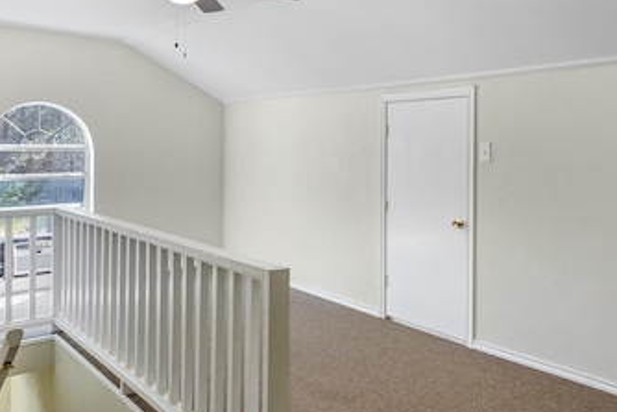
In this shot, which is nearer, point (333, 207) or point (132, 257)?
point (132, 257)

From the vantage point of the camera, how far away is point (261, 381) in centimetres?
213

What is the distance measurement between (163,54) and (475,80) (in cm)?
353

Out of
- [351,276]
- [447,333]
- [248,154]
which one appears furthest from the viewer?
[248,154]

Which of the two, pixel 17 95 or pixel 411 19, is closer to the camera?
pixel 411 19

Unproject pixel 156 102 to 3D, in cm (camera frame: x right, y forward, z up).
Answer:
(-165, 616, 117)

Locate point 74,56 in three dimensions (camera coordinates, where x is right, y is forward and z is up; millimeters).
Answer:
(-2300, 5623, 1525)

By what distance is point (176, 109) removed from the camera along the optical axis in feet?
20.7

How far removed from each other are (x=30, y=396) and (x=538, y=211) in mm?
3903

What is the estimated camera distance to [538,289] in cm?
346

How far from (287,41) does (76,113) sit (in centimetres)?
255

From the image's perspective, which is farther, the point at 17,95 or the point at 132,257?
the point at 17,95

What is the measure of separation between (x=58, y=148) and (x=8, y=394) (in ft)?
7.41

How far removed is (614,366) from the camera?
309cm

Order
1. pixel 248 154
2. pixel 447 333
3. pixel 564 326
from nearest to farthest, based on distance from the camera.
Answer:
pixel 564 326
pixel 447 333
pixel 248 154

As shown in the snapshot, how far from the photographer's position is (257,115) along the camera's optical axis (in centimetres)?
603

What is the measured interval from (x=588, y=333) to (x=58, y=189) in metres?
5.05

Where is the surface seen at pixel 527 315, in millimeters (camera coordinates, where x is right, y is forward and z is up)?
(1486, 3543, -729)

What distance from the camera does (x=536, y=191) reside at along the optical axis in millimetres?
3400

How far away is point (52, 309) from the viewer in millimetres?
4192

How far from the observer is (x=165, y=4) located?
4.21 m

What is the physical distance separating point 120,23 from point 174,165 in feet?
6.06

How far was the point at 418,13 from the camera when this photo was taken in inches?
129
